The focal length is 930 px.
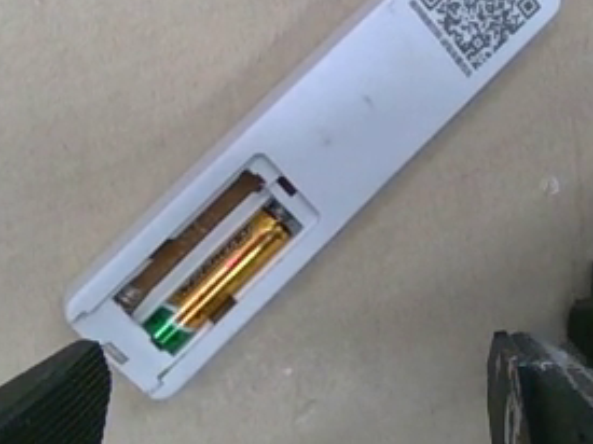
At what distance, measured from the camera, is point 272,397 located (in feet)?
0.852

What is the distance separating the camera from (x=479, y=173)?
0.870ft

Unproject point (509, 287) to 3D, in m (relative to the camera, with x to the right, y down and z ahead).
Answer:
(0.064, 0.019, 0.273)

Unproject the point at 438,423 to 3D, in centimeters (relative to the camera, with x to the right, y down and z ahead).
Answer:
(4.3, 6.0, 27.4)

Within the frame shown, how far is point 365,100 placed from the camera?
23.1cm

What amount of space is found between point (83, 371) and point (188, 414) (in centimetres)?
12.3

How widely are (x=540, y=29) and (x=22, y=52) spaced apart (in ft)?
0.433

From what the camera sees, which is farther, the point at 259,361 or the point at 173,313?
the point at 259,361

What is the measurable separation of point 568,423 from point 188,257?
0.142m

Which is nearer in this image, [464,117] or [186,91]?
[186,91]

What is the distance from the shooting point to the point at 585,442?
0.328ft

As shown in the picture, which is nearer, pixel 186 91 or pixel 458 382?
pixel 186 91

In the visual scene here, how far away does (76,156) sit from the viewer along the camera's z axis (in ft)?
0.778

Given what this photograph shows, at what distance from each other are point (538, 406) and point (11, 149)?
156 mm

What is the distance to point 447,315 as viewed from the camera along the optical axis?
0.885 feet

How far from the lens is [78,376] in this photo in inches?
5.18

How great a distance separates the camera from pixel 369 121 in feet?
0.762

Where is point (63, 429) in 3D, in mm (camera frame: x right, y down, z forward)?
(-31, 28, 126)

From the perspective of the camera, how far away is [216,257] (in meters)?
0.233

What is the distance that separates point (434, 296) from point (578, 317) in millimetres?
43

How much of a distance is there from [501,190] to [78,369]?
0.546 feet
